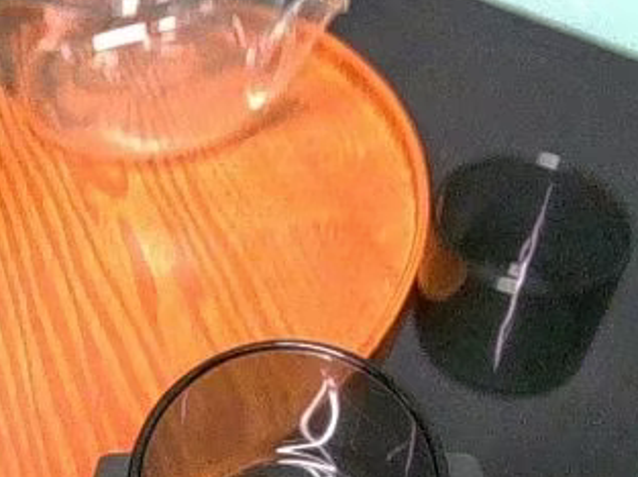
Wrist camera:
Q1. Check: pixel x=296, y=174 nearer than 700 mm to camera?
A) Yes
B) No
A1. A) Yes

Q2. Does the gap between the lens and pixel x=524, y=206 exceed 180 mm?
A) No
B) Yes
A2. B) Yes

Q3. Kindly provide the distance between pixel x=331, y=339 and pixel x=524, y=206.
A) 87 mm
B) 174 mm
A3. A) 87 mm

